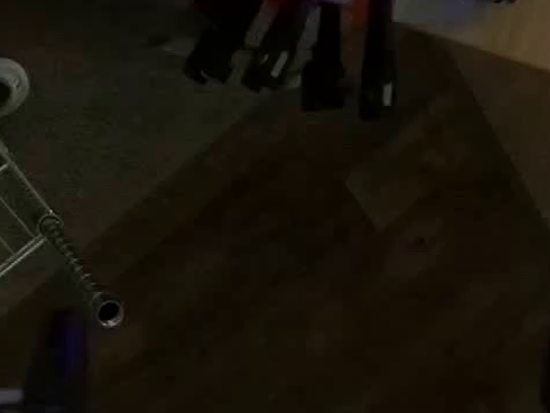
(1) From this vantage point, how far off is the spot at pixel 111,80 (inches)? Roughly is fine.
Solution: 62 inches
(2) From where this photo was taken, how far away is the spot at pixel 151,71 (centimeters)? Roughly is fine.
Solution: 161 centimeters
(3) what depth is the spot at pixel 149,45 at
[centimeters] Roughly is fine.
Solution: 160 centimeters
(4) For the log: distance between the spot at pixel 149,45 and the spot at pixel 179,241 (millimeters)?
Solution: 391 millimeters
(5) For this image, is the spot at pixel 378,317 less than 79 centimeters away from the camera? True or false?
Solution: false
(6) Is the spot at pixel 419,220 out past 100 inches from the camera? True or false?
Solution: false
